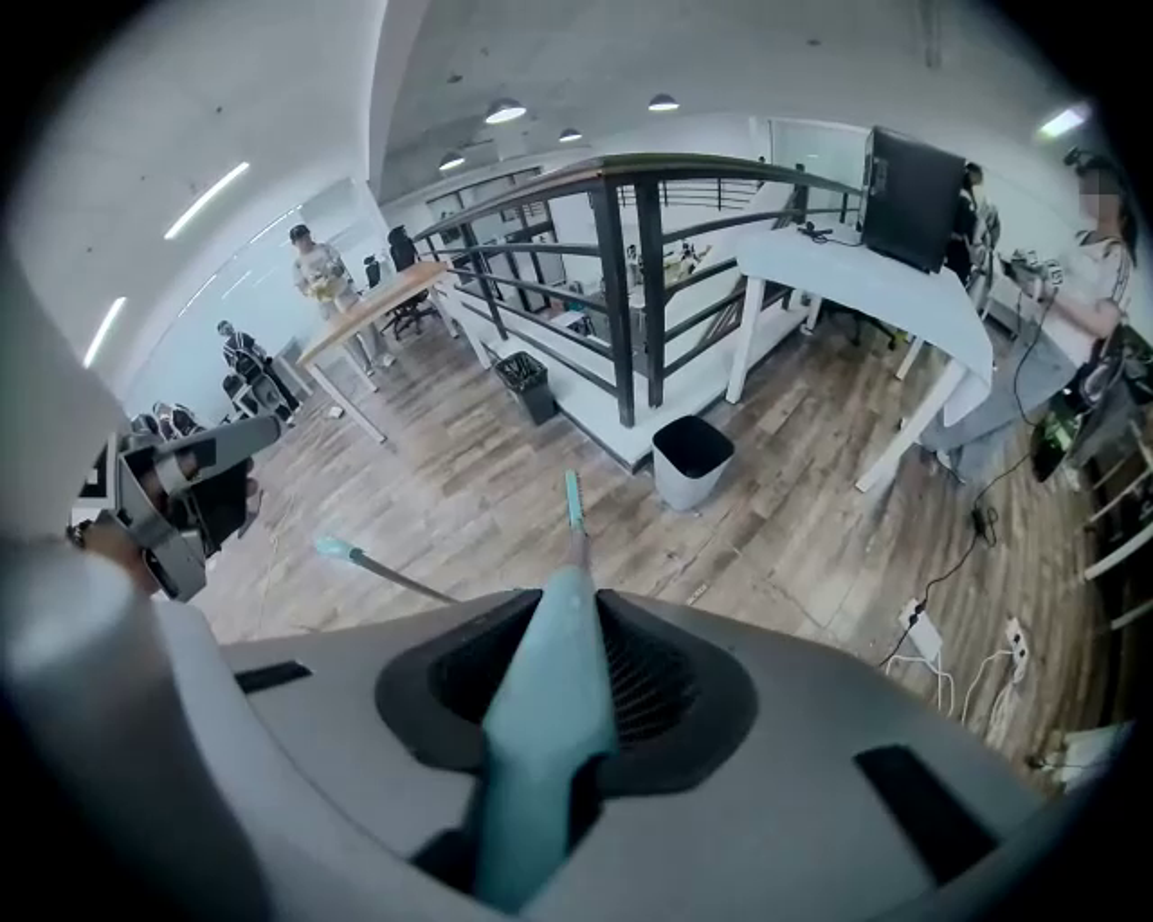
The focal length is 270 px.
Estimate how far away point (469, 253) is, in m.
1.382
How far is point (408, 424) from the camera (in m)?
1.693
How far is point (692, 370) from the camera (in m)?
1.276
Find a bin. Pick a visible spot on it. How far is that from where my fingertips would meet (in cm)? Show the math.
Where the fingertips would meet: pixel (556, 587), depth ≈ 10.7 cm
Bin: pixel (537, 395), depth ≈ 126.2 cm
Ahead = object depth − fingertip depth = 126.2 − 10.7 = 115.5 cm
Right of the fingertips ≈ -16.1 cm
Down from the fingertips ≈ -35.6 cm
Straight-line distance = √(ahead² + right² + down²) = √(115.5² + (-16.1)² + (-35.6)²) = 121.9 cm
